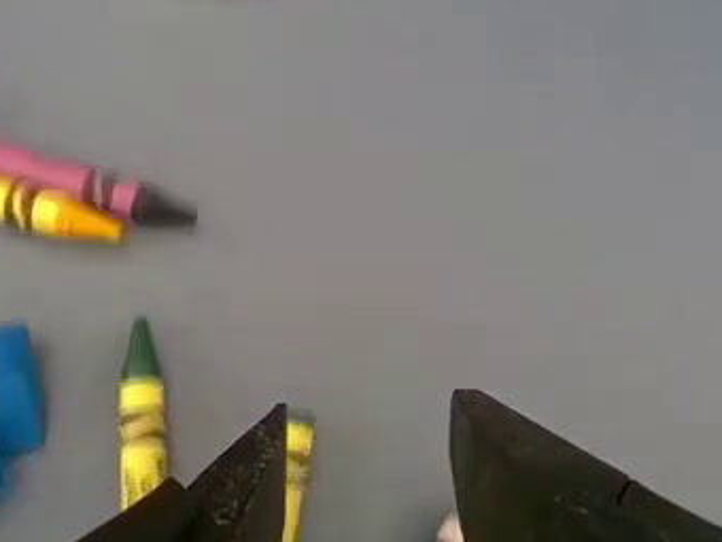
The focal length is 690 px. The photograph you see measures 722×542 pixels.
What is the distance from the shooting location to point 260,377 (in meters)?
0.139

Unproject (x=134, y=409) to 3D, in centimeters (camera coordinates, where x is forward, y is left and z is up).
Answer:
(12.6, 4.3, -2.6)

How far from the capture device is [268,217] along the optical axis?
0.503 ft

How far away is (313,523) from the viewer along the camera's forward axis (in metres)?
0.130

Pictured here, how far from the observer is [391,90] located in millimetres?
172

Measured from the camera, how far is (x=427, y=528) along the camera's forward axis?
13.3 centimetres

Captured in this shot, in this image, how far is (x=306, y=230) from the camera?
0.504 feet

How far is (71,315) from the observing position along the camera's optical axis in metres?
0.138

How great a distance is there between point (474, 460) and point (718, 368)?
8.9 cm

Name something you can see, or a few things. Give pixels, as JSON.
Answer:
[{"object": "yellow crayon", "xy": [291, 519]}]

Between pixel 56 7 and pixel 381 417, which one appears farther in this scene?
pixel 56 7

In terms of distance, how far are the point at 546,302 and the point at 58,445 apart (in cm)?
10.7

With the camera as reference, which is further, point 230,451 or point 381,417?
point 381,417

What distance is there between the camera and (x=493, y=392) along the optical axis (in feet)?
0.477

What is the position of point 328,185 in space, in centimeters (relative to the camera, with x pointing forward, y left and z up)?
(15.9, 0.8, 1.9)

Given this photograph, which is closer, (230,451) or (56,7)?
(230,451)

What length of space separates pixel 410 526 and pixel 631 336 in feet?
0.210

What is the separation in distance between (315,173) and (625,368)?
8.0 cm
